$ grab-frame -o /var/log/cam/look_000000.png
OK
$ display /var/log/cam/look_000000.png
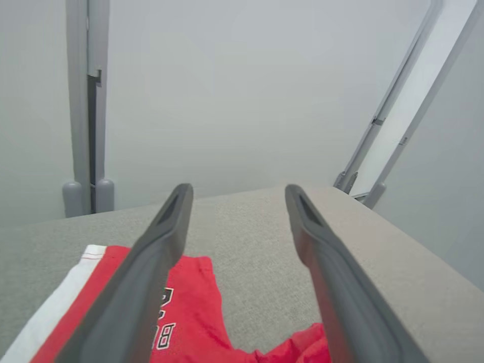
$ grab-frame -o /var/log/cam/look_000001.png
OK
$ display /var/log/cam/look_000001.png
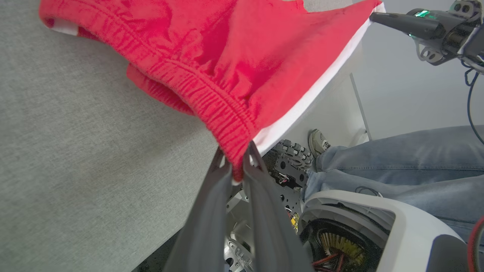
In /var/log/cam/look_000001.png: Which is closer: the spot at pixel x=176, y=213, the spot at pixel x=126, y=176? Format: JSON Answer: {"estimate": "spot at pixel x=126, y=176"}
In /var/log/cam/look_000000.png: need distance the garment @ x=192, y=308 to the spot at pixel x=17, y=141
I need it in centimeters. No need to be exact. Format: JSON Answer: {"estimate_cm": 50}
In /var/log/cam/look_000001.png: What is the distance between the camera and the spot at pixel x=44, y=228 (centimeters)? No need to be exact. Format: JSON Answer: {"estimate_cm": 13}
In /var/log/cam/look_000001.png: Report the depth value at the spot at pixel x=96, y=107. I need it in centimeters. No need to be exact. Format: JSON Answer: {"estimate_cm": 16}
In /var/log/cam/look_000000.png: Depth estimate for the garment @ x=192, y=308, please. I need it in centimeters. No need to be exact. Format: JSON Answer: {"estimate_cm": 26}
